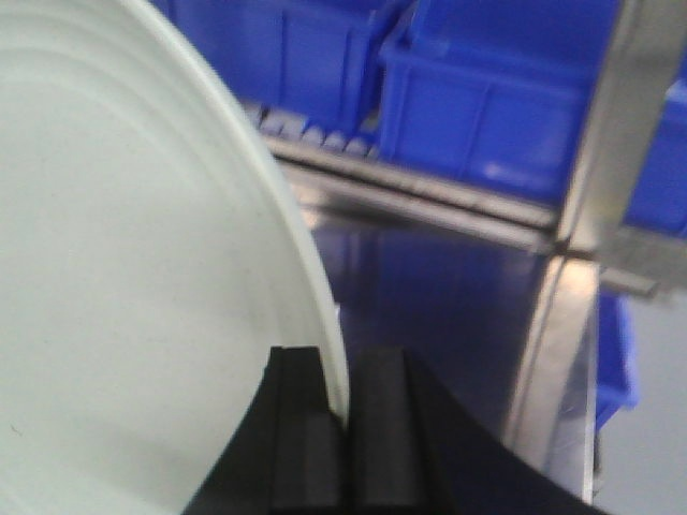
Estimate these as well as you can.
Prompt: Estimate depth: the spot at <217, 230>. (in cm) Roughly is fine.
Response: roughly 13 centimetres

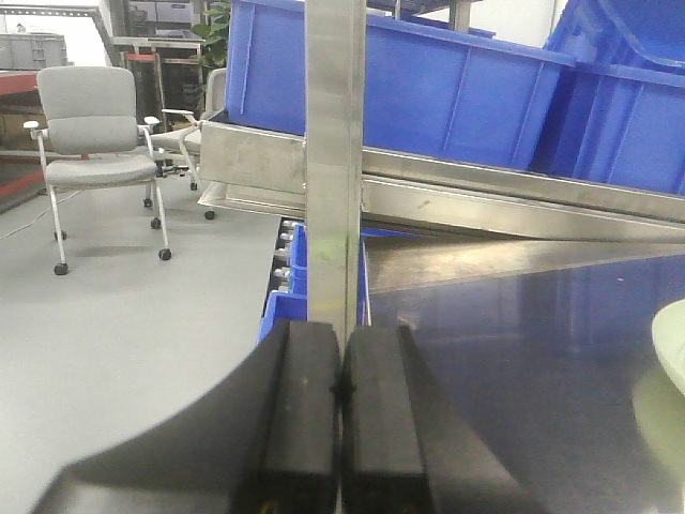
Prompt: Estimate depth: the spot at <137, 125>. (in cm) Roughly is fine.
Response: roughly 253 centimetres

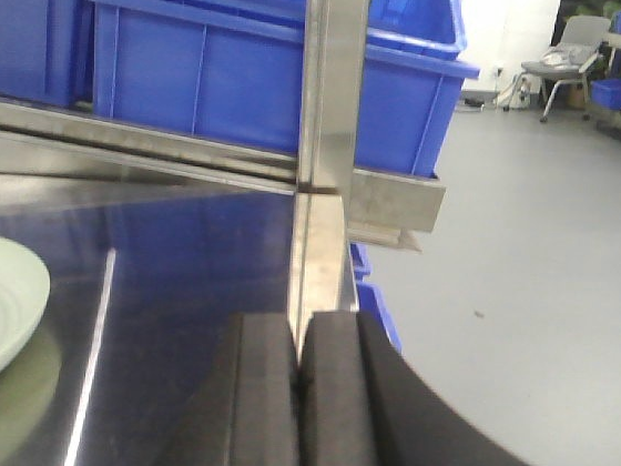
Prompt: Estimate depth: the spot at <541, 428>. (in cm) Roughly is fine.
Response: roughly 130 centimetres

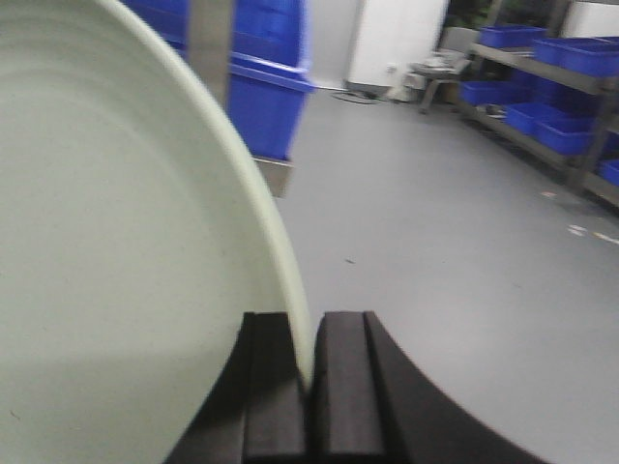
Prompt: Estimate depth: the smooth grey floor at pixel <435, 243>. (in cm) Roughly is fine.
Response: roughly 230 centimetres

